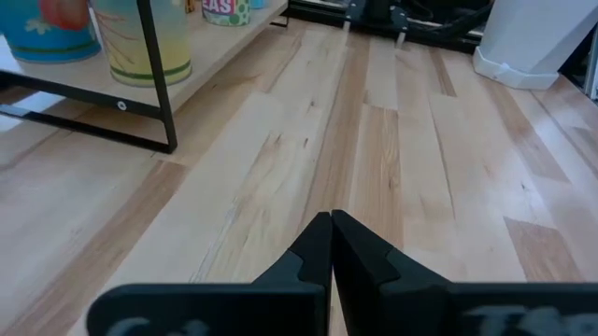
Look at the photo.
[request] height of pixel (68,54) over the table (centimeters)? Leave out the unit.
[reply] 5
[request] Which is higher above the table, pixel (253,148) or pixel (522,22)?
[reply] pixel (522,22)
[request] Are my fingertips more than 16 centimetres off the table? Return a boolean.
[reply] false
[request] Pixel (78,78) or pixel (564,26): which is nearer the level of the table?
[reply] pixel (78,78)
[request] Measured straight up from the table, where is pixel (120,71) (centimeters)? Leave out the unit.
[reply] 6
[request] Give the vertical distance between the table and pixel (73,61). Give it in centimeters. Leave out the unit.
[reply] 5
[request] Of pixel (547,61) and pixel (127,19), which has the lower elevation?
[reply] pixel (547,61)
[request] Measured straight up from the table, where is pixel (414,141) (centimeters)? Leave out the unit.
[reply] 0
